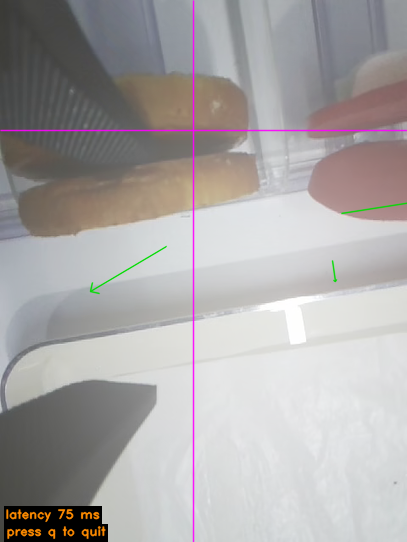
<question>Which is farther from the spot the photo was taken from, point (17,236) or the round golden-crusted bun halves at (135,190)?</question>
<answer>point (17,236)</answer>
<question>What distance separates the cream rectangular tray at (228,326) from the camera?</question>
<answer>23.6 centimetres</answer>
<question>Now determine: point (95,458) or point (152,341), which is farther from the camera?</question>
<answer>point (152,341)</answer>
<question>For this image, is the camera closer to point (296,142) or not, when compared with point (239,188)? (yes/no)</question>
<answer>no</answer>
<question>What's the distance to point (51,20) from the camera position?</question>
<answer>6.6 centimetres</answer>
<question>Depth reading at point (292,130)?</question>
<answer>22.3 centimetres</answer>
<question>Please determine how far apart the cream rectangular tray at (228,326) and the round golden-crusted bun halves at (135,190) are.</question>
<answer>12.8 centimetres</answer>
